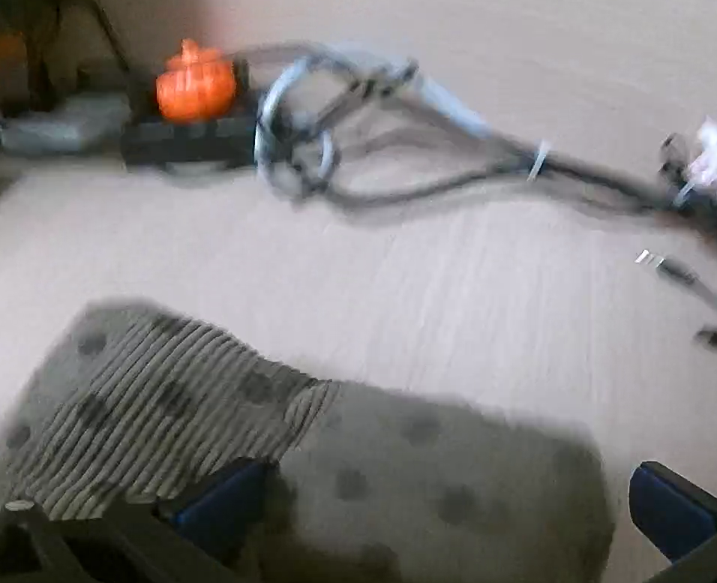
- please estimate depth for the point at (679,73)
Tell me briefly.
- The point at (679,73) appears at a camera distance of 27.8 cm.
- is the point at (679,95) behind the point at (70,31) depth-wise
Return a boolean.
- False
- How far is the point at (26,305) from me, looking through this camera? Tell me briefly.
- Relative to the camera, the point at (26,305) sits at a depth of 25.5 cm.
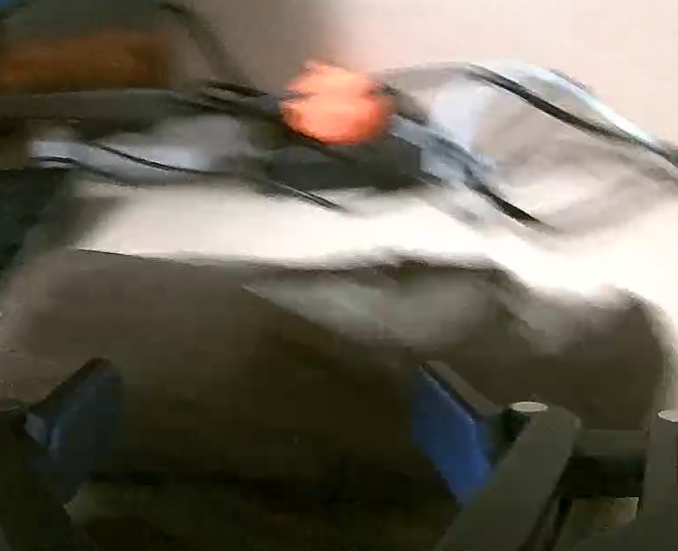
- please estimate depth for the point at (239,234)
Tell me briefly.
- The point at (239,234) appears at a camera distance of 40.9 cm.
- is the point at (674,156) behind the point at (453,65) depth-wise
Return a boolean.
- False
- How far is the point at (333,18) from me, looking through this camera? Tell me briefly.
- Relative to the camera, the point at (333,18) sits at a depth of 42.4 cm.
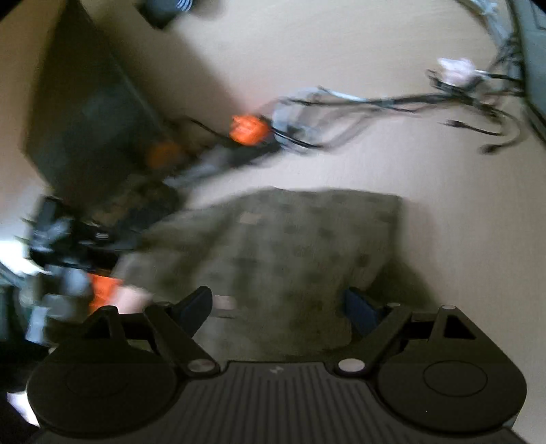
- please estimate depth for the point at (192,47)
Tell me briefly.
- The point at (192,47) appears at a camera distance of 32.2 cm.
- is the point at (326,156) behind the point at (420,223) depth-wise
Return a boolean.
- True
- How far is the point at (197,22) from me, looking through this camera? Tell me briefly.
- Relative to the camera, the point at (197,22) sits at a depth of 28.1 cm.
